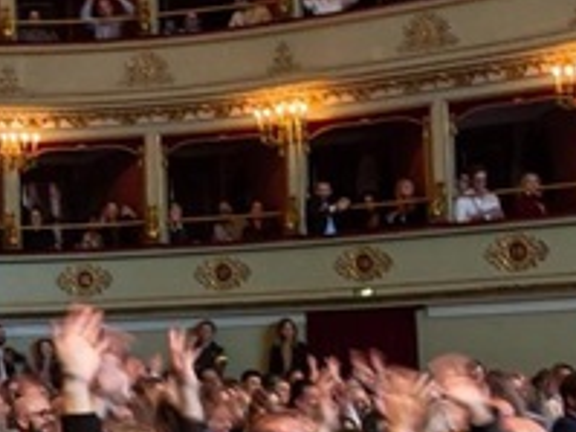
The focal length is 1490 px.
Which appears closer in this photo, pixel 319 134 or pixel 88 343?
pixel 88 343

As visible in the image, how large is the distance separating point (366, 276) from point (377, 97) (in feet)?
6.92

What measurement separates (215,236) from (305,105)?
1.83 metres

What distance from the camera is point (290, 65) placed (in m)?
16.8

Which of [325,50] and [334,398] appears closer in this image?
[334,398]

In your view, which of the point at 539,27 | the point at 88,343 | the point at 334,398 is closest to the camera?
the point at 88,343

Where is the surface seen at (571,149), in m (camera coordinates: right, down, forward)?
(3.05, -0.73, 16.72)

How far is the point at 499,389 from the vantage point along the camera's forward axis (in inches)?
263

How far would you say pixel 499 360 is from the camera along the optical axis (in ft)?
49.8

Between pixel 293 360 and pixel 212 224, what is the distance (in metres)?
3.21

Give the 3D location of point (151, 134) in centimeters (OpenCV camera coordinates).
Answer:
(-159, -95, 1741)

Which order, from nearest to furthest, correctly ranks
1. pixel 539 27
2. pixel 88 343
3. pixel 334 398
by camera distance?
pixel 88 343, pixel 334 398, pixel 539 27

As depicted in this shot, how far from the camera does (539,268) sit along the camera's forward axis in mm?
14901

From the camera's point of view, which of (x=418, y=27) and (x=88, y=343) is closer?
(x=88, y=343)

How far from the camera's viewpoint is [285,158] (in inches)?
670

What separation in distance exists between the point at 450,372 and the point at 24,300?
1296 centimetres

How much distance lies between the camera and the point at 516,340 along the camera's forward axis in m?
15.1

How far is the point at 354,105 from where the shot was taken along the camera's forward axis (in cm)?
1667

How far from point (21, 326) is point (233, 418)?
1019 centimetres

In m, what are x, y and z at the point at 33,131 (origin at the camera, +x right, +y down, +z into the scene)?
(-3.00, -0.99, 17.37)

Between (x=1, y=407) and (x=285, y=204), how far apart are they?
37.9 feet

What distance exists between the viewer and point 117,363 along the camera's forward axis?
4590 mm

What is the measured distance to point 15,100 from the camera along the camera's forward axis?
1726cm
